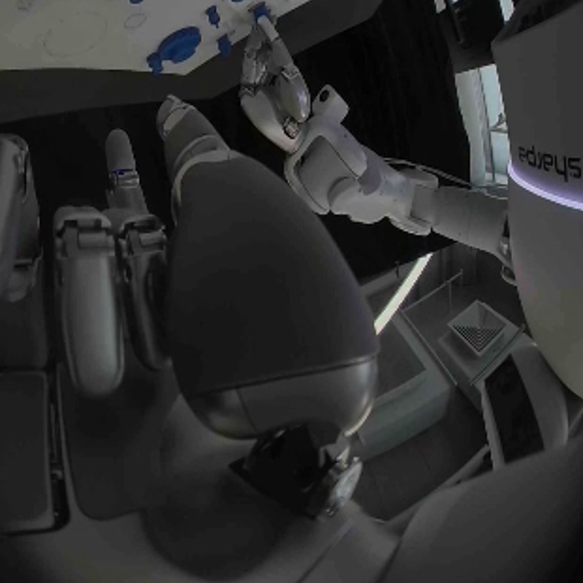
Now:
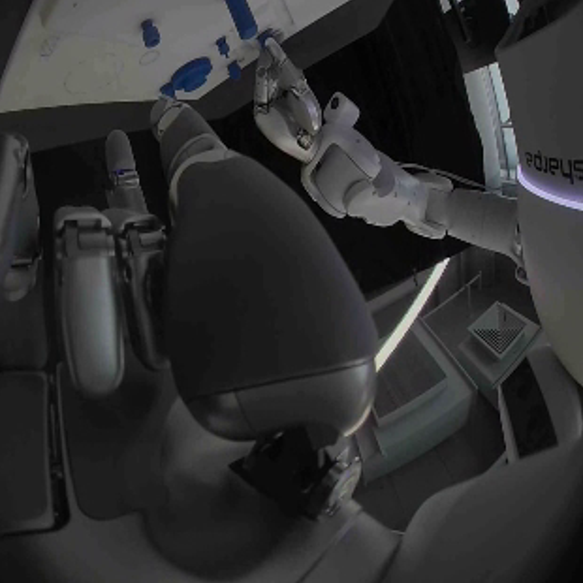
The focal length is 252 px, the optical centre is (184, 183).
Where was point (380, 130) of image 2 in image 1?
[369, 122]
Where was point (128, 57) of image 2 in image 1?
[113, 18]
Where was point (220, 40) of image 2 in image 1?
[211, 9]
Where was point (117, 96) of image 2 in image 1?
[101, 62]
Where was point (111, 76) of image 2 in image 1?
[95, 38]
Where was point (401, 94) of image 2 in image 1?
[391, 89]
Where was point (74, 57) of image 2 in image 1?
[55, 13]
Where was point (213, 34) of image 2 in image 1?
[203, 1]
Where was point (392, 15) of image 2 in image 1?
[386, 10]
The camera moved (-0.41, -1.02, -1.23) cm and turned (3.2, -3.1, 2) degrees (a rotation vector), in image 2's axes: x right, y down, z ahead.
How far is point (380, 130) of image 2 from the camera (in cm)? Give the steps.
Match in image 1: (369, 122)
Lens distortion: too large to triangulate
Estimated depth ≈ 124.9 cm
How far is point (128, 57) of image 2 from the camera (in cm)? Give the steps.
Match in image 1: (113, 18)
Lens distortion: too large to triangulate
Estimated depth ≈ 23.6 cm
